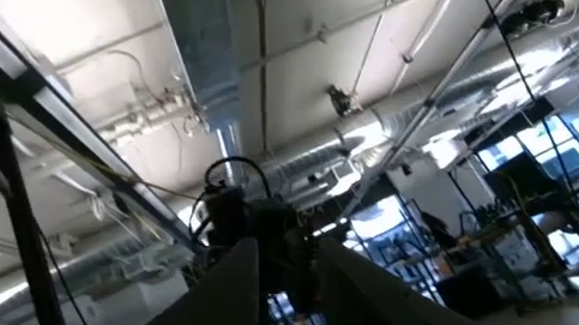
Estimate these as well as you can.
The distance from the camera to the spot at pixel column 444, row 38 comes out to 4.34 m.
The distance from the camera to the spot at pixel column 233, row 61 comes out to 2.55 m.
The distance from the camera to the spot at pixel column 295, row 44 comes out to 3.35 m.
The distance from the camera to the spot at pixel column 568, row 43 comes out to 5.16 m.
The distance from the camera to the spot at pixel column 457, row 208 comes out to 5.91 m.
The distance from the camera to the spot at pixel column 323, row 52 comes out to 3.62 m.
